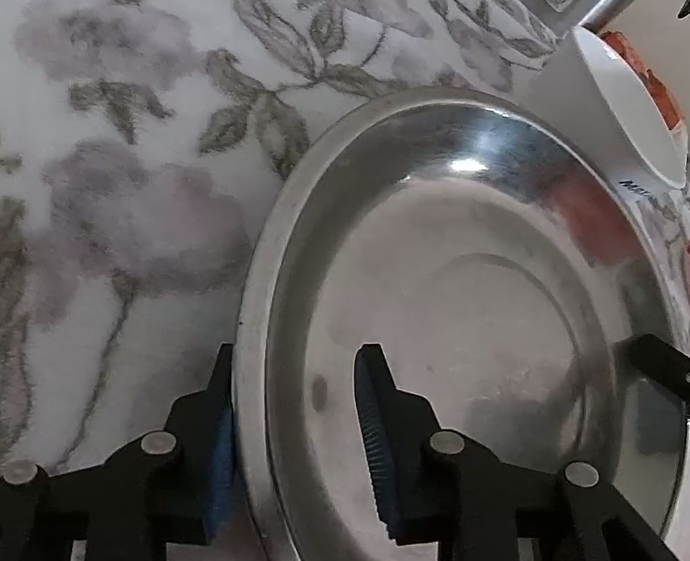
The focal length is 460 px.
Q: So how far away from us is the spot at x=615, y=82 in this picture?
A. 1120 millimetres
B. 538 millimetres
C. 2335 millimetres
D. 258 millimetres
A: D
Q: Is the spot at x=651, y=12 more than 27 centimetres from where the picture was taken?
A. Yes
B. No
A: A
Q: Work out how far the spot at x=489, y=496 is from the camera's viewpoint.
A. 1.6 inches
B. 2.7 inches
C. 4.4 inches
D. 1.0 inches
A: B
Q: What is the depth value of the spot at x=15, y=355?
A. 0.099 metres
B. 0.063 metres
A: A
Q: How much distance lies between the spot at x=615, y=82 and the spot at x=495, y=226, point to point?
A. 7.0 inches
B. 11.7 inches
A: A
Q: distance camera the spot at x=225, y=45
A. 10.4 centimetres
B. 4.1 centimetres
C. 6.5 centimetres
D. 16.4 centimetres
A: D
